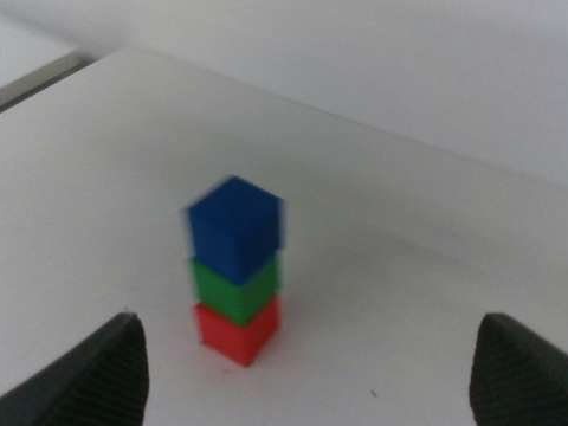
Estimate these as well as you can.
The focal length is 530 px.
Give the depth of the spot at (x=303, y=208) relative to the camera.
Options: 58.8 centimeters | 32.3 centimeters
58.8 centimeters
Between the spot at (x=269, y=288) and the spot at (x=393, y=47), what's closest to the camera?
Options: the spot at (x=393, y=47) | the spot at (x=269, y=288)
the spot at (x=269, y=288)
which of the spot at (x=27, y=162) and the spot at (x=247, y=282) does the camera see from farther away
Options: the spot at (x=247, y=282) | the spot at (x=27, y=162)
the spot at (x=27, y=162)
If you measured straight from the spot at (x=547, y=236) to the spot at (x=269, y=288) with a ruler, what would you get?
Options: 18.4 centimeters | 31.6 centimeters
31.6 centimeters
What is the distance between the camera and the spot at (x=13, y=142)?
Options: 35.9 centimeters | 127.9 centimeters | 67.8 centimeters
67.8 centimeters
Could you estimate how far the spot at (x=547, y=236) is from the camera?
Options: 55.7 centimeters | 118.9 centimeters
55.7 centimeters
